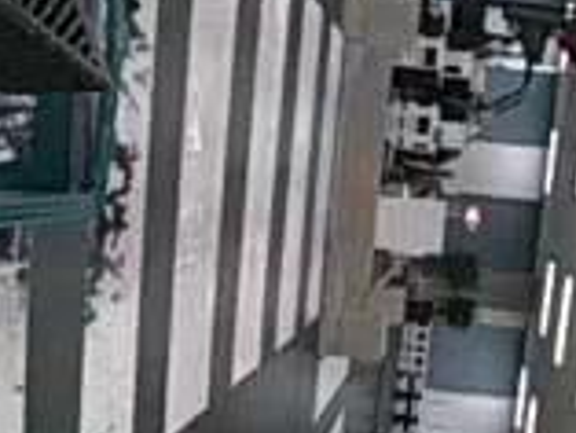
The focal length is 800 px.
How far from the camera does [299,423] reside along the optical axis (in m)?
6.085

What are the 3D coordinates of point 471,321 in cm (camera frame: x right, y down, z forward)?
(297.0, 168.5, 1252.4)

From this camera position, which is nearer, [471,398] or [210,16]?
[210,16]

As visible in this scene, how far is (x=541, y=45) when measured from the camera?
6294 millimetres

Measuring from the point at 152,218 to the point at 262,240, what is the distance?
157.5 centimetres

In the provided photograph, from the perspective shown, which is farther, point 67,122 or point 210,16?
point 210,16

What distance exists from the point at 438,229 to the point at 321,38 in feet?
13.096

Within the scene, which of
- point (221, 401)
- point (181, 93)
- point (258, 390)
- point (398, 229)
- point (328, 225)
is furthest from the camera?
point (398, 229)

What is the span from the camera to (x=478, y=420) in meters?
12.452

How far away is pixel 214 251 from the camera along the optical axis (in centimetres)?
367.6

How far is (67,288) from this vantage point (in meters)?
2.374

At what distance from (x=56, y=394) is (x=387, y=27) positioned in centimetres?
499.3

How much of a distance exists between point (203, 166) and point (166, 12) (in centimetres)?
71.6

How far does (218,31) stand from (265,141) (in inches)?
38.88

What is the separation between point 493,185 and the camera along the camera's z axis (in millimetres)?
12556

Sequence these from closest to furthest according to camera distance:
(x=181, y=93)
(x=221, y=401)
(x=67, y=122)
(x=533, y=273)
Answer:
(x=67, y=122), (x=181, y=93), (x=221, y=401), (x=533, y=273)

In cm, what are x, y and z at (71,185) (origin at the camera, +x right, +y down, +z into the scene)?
(-11.8, -1.6, 46.3)

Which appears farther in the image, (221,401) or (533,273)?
(533,273)

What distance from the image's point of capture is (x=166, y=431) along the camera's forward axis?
327.4 cm

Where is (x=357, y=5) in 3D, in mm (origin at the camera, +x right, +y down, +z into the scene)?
(562, -1628, 6329)

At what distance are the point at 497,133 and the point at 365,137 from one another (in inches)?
230.23

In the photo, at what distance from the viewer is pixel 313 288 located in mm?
6236

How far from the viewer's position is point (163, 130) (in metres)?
2.989
